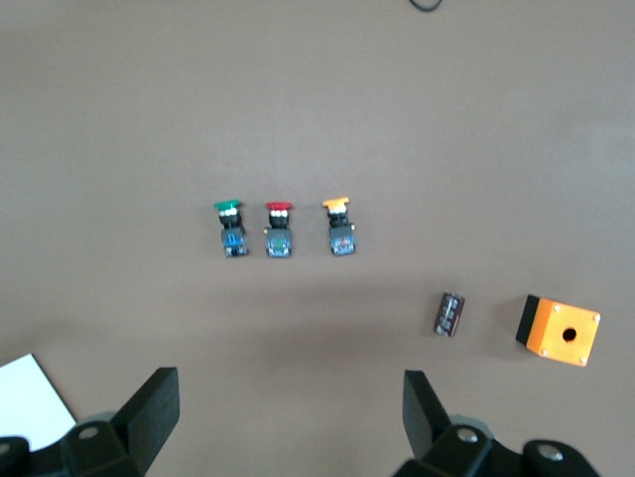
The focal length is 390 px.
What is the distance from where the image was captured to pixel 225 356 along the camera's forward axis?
0.59 meters

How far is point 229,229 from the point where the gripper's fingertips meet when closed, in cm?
40.7

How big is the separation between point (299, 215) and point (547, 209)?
1.251 ft

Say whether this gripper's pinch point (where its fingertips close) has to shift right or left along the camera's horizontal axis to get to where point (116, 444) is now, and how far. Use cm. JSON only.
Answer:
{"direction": "left", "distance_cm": 4.5}

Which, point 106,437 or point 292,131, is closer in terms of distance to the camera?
point 106,437

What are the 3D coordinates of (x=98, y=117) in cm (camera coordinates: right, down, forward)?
(-32.5, -18.0, 55.9)

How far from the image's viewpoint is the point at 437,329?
58.1 cm

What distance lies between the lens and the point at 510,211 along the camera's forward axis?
0.59 metres

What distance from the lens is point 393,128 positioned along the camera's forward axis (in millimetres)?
571

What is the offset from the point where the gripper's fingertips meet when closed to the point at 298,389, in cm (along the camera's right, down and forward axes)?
(-2.4, 17.4, 43.7)

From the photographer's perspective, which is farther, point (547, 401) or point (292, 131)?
point (547, 401)

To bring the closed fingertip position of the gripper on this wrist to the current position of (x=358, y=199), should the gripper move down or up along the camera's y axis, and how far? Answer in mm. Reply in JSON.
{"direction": "up", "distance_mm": 121}

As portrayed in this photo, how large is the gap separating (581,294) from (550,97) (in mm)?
308

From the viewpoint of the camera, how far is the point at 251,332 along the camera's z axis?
0.59 metres

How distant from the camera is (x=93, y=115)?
0.56 meters

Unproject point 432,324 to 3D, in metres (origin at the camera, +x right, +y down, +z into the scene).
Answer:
(0.175, 0.131, 0.598)

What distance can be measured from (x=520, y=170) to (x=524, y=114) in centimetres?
8.3

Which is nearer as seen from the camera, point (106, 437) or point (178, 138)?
point (106, 437)

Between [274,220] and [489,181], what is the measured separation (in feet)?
1.08

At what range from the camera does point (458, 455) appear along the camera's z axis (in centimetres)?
9.7

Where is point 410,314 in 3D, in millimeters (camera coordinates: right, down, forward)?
(140, 115, 595)

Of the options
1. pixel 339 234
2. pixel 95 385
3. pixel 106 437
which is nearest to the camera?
pixel 106 437

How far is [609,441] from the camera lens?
0.62 metres

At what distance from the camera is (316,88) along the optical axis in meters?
0.56

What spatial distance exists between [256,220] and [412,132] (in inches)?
10.51

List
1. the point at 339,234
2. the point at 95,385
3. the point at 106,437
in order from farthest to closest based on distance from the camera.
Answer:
the point at 95,385, the point at 339,234, the point at 106,437

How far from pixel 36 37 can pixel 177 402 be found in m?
0.64
